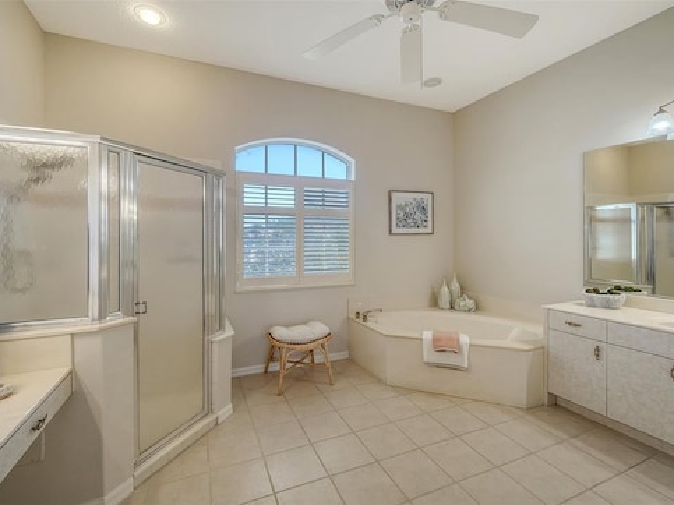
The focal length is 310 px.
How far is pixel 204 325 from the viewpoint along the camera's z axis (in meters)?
2.31

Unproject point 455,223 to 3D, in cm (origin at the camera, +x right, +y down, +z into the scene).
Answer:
(156, -37, 410)

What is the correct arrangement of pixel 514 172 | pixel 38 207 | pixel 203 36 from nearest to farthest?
pixel 38 207
pixel 203 36
pixel 514 172

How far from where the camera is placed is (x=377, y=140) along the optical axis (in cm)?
370

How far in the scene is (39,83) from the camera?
8.18 feet

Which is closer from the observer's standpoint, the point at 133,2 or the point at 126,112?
the point at 133,2

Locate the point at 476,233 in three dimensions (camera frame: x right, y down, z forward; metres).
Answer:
(1.70, -0.23, 3.80)

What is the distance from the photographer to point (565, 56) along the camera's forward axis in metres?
2.82

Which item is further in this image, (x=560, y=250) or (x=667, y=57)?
(x=560, y=250)

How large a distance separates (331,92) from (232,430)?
336cm

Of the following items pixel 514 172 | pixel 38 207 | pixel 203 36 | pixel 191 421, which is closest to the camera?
pixel 38 207

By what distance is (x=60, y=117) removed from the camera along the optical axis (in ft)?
8.53

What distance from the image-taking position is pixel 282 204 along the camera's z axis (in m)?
3.32

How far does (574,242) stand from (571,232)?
0.09 meters

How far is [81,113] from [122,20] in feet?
2.74

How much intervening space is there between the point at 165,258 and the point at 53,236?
56cm

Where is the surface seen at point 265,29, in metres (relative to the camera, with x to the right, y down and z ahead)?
(-0.56, -1.76, 2.48)

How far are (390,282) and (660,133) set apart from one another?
259 cm

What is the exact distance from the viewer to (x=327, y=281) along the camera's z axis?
11.5 feet

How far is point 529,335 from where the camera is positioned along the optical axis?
113 inches

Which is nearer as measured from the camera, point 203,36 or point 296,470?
point 296,470

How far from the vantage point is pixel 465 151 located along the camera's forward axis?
12.9 ft

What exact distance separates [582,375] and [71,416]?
3187 mm
